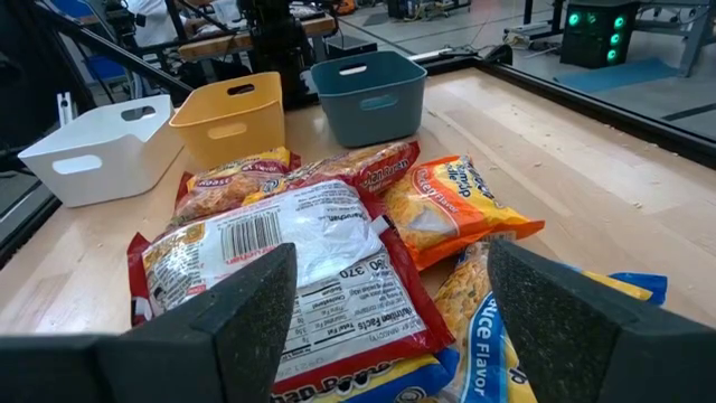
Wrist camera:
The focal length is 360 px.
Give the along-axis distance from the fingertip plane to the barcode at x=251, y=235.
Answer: about 2.6 inches
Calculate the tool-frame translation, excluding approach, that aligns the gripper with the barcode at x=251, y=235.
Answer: left by 2.5 inches and down by 0.9 inches
